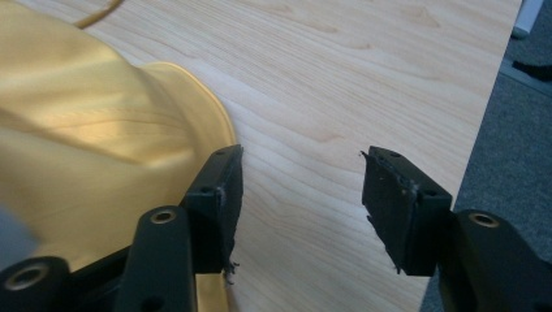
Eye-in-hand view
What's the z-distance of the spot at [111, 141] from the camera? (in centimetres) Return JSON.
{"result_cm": 11.4}
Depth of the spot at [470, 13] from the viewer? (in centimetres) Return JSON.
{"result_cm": 27.7}
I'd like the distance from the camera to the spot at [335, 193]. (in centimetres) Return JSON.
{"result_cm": 19.6}
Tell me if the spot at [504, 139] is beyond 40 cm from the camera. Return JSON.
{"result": true}
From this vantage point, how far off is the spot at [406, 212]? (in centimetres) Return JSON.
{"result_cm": 7.5}
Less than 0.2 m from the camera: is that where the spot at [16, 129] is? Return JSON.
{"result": true}
